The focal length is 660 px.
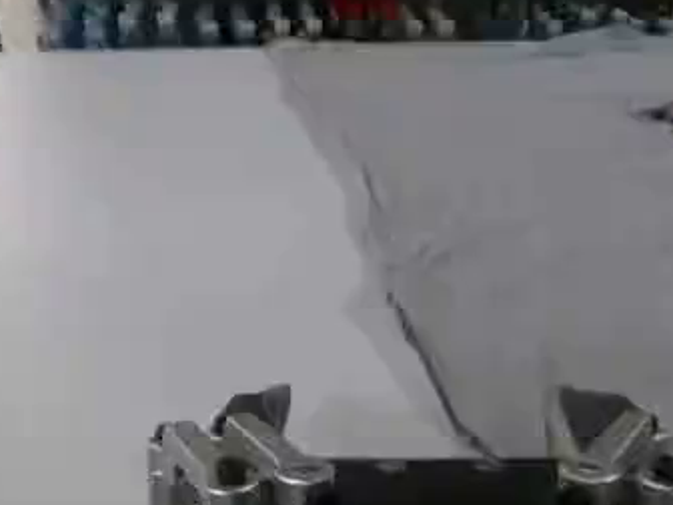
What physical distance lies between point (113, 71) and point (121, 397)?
364 mm

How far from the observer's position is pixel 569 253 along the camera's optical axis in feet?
1.157

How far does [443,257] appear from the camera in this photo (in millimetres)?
353

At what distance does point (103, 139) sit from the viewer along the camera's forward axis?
0.454 metres

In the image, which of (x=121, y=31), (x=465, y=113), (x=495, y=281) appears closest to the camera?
(x=495, y=281)

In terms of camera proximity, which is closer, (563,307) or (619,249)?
(563,307)

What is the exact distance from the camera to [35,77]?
53.6cm

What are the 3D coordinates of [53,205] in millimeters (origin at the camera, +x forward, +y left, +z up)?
(386, 159, 27)

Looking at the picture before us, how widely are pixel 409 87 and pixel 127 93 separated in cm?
22.3

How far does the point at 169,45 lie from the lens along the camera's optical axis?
131.8 cm

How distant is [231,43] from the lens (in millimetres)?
1361

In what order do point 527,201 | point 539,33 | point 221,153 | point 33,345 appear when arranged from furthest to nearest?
point 539,33, point 221,153, point 527,201, point 33,345

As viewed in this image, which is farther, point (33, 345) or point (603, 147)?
point (603, 147)

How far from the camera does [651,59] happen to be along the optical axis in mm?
627

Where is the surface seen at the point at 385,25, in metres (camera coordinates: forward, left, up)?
(1.380, -0.105, 0.480)

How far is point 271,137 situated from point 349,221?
0.387ft

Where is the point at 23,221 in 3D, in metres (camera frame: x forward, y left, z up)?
(0.372, 0.169, 0.017)

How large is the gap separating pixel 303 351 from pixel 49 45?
1228 millimetres

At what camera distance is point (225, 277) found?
33.6 centimetres

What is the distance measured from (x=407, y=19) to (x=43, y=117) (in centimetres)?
108.4

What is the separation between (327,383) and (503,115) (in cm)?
30.9

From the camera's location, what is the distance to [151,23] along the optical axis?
1.307m

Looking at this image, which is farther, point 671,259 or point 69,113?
point 69,113
